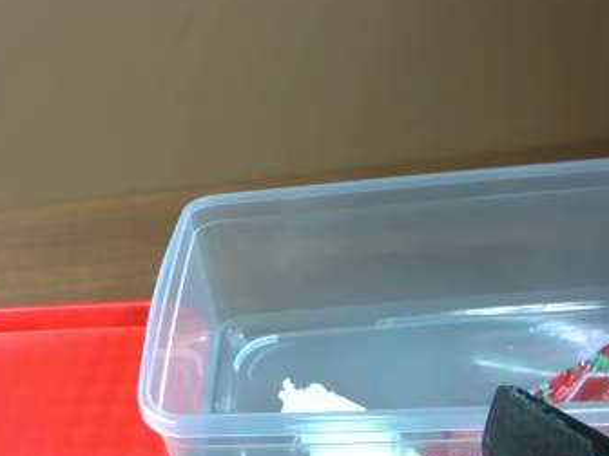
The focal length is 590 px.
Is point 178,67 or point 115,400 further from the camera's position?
point 178,67

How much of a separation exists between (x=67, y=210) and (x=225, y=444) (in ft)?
1.455

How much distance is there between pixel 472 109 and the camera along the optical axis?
623mm

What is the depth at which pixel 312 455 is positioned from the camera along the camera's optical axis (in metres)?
0.222

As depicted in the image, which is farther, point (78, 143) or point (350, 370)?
point (78, 143)

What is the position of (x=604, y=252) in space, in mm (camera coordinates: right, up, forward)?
(180, -14, 395)

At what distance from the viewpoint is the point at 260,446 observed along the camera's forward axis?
215 millimetres

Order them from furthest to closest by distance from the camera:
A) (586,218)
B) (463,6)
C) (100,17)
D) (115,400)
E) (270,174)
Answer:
(270,174) → (463,6) → (100,17) → (586,218) → (115,400)

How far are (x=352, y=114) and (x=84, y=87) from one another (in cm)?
27.3

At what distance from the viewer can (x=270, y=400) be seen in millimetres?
343

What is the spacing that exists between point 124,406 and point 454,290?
8.67 inches

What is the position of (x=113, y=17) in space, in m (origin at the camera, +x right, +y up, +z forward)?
(-0.181, 0.201, 0.528)

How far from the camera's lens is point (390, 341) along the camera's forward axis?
38.5cm

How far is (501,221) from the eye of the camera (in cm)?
37.6

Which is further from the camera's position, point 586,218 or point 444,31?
point 444,31

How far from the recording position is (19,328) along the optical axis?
40.6 centimetres

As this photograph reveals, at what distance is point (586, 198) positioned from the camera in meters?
0.371

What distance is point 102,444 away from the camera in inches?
12.51

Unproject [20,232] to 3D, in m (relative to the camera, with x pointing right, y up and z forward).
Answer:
(-0.282, -0.005, 0.549)

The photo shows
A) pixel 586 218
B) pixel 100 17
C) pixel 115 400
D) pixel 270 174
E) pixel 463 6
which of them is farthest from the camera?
pixel 270 174

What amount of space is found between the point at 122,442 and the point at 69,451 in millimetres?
30

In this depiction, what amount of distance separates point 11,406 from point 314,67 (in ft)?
1.329

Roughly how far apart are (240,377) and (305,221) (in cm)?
10.2
